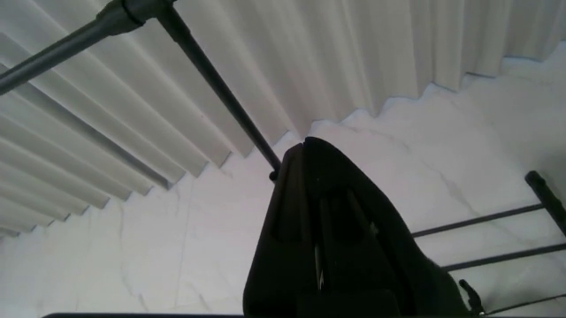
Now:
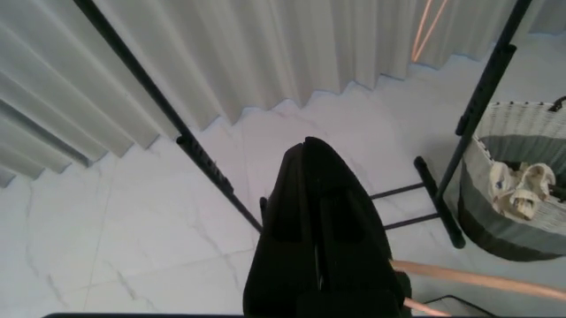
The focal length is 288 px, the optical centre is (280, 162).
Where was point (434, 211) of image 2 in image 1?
[563, 240]
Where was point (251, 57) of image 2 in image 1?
[322, 72]
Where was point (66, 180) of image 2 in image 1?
[150, 202]
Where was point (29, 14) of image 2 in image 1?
[119, 56]
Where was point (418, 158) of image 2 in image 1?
[532, 173]
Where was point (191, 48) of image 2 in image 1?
[261, 69]
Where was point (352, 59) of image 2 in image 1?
[433, 61]
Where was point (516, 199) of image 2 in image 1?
out of view
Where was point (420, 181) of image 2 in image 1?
[538, 202]
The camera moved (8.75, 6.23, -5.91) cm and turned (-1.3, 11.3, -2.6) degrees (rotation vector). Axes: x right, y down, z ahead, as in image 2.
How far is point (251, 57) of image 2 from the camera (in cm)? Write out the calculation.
Same point in image 1: (322, 72)
Lens distortion: small
Without the rotation = (322, 72) rotated by (1.3, -11.3, 2.6) degrees = (269, 66)
Disparity in x = 269 - 251 = 18 px
Pixels from centre = 269 - 280 = -11 px
Depth = (focal length * move right - pixels from centre * move ahead) / disparity = (288 * 8.75 - (-11) * (-5.91)) / 18 = (2520 - 65.01) / 18 = 2454.99 / 18 = 136.4 cm
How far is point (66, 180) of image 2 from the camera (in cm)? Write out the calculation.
Same point in image 1: (150, 202)
Lens distortion: small
Without the rotation = (150, 202) rotated by (1.3, -11.3, 2.6) degrees = (73, 192)
Disparity in y = 192 - 180 = 12 px
Pixels from centre = 192 - 162 = 30 px
Depth = (focal length * move down - pixels from centre * move ahead) / disparity = (288 * 6.23 - 30 * (-5.91)) / 12 = (1794.24 - (-177.3)) / 12 = 1971.54 / 12 = 164.3 cm
